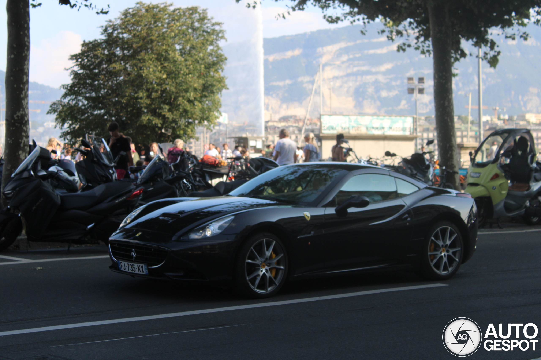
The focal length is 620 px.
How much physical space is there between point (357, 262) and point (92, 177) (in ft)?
17.1

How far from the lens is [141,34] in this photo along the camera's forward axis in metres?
46.5

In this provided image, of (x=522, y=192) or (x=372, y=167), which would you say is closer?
(x=372, y=167)

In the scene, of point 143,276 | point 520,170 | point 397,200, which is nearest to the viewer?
point 143,276

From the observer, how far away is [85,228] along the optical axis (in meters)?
8.83

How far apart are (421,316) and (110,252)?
311 centimetres

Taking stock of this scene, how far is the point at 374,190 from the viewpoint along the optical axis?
7.03m

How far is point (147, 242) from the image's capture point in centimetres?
584

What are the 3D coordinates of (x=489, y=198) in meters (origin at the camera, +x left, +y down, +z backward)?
(-4.59, 0.39, -13.03)

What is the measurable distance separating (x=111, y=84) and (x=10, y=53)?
125ft

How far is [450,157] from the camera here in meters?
17.6

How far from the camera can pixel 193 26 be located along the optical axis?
2008 inches

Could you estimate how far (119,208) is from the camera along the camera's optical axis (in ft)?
29.7

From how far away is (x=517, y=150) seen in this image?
13.4m

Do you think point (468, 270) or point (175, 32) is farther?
point (175, 32)

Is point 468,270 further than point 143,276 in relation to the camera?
Yes

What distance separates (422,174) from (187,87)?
33759 millimetres

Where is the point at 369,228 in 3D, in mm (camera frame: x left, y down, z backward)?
(-1071, 525, -6707)

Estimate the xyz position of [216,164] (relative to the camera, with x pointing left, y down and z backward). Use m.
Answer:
(1.43, -0.41, -16.41)

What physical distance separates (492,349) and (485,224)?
31.1ft

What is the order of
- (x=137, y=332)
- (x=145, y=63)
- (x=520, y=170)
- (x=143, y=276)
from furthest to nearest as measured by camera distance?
(x=145, y=63) > (x=520, y=170) > (x=143, y=276) > (x=137, y=332)

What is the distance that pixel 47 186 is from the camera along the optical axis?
8.78 m

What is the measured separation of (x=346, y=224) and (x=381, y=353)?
224 cm
